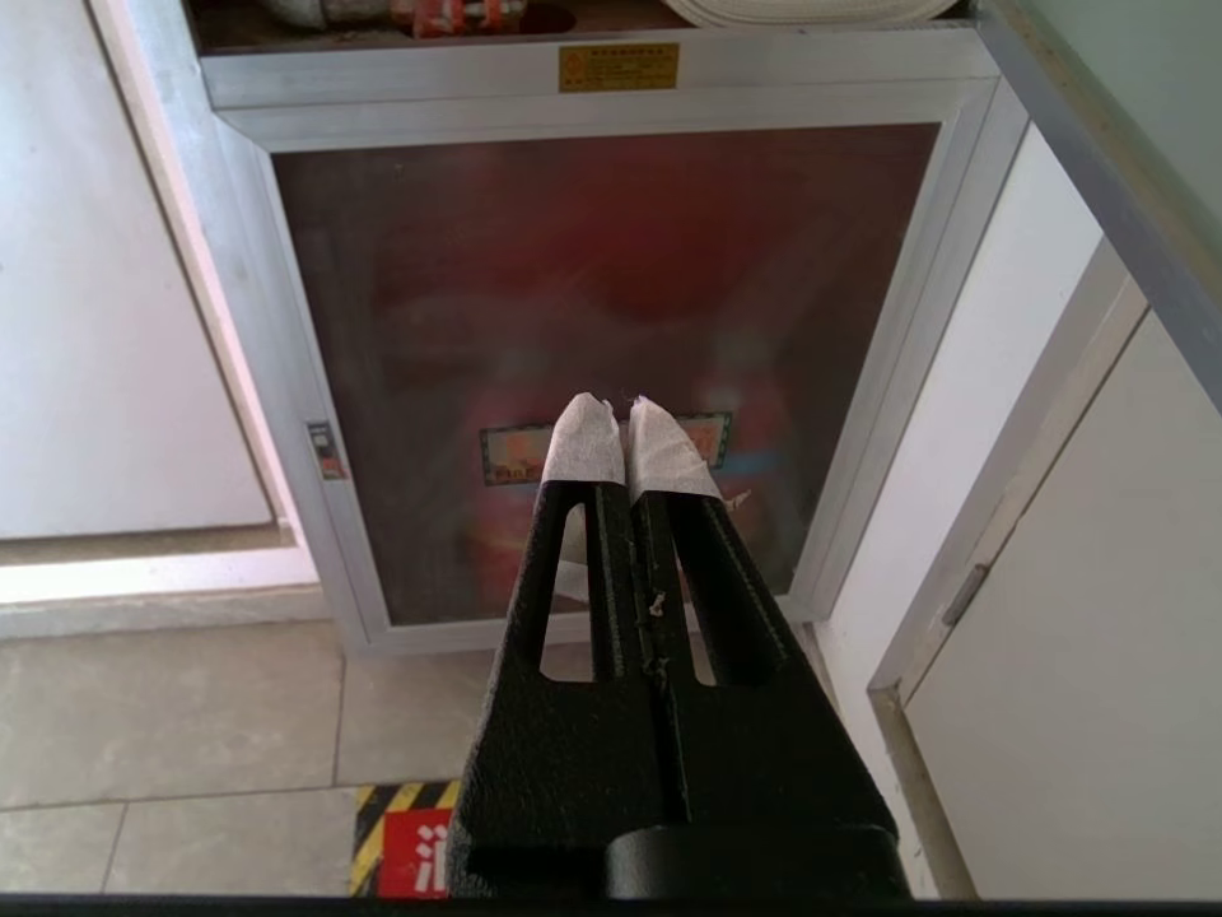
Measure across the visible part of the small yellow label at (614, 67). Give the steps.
Real span ≈ 9.1 cm
Edge pixels: (558, 69), (677, 66)
Span in the image = √((677 - 558)² + (69 - 66)²) = 119 px
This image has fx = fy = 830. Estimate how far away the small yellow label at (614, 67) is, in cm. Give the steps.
Distance = focal length · real span / span in the image = 830 · 9.1 / 119 = 63.5 cm
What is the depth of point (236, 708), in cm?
130.6
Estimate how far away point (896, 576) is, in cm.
99.8
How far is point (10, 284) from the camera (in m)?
0.966
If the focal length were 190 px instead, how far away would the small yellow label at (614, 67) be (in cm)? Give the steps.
Distance = focal length · real span / span in the image = 190 · 9.1 / 119 = 14.5 cm
